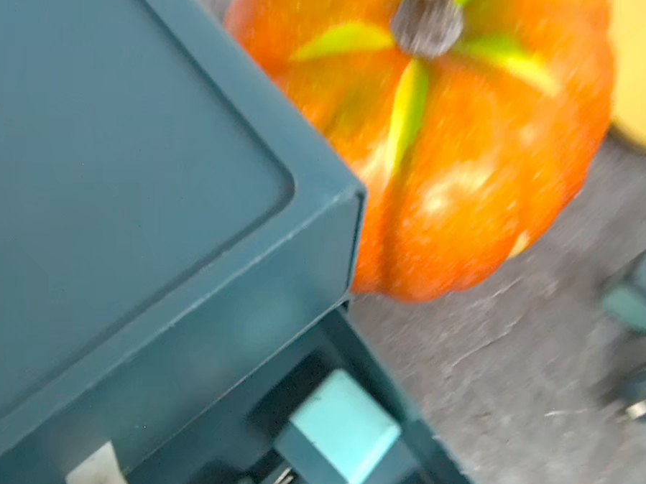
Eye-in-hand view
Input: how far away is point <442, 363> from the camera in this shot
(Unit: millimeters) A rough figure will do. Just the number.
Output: 319
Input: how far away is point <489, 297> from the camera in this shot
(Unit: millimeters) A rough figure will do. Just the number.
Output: 337
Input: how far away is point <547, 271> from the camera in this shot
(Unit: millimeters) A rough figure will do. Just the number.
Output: 345
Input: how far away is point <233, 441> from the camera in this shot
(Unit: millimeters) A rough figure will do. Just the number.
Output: 223
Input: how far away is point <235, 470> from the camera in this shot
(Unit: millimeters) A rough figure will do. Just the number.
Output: 218
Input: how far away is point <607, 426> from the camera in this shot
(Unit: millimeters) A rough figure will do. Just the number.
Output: 303
